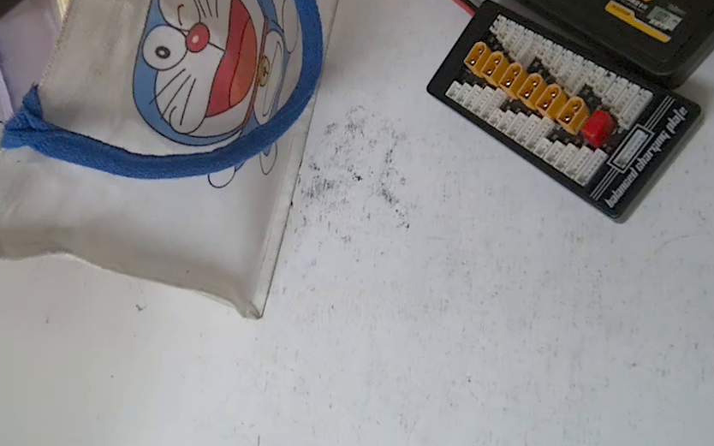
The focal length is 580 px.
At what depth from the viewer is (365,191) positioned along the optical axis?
0.423m

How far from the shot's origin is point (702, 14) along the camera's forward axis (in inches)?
12.06

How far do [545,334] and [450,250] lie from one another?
0.240 ft

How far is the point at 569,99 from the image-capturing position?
342 mm

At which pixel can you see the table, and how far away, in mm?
(474, 386), 361 mm

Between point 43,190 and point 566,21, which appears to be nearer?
point 43,190

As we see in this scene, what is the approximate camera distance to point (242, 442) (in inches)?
17.51

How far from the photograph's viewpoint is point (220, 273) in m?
0.426

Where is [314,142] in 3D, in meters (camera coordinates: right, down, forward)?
(-0.035, -0.060, 0.455)

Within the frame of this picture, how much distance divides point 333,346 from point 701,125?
25.3cm

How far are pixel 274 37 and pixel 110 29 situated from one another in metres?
0.130

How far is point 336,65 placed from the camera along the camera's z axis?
457 millimetres

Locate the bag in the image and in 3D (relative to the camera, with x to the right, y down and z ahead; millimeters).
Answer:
(127,237), at (-147, 8, 353)

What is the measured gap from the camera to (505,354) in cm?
35.6

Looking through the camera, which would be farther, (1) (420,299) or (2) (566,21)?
(1) (420,299)

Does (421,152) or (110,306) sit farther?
(110,306)

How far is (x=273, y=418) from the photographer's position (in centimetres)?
43.3

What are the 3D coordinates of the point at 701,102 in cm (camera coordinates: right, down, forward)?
(17.9, -6.0, 32.6)

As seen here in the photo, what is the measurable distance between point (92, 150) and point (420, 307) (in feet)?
0.732
